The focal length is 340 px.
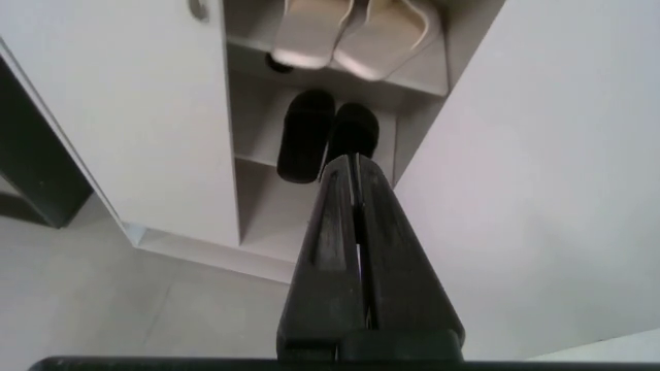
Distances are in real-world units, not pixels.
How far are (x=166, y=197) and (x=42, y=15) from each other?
1.119 ft

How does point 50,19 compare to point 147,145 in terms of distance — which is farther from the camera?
point 147,145

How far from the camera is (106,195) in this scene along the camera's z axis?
697 mm

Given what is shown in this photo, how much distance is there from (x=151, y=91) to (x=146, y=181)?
23.5 cm

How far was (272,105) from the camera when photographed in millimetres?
630

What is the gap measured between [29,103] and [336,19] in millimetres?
648

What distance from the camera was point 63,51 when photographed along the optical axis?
428 mm

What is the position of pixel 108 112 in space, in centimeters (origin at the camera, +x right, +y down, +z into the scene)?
(-32.9, -10.8, 50.1)

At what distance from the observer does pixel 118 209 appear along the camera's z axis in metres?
0.743

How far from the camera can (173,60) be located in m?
0.405

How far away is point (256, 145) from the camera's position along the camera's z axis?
58.6 centimetres

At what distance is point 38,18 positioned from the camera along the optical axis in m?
0.397

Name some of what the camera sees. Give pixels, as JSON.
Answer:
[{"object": "black slippers", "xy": [321, 143]}, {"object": "white slippers", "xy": [369, 47]}, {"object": "open door", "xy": [536, 155]}]

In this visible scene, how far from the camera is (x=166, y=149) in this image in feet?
1.772

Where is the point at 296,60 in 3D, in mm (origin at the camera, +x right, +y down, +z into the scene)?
(-39, -152, 410)

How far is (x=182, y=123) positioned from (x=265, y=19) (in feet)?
0.617
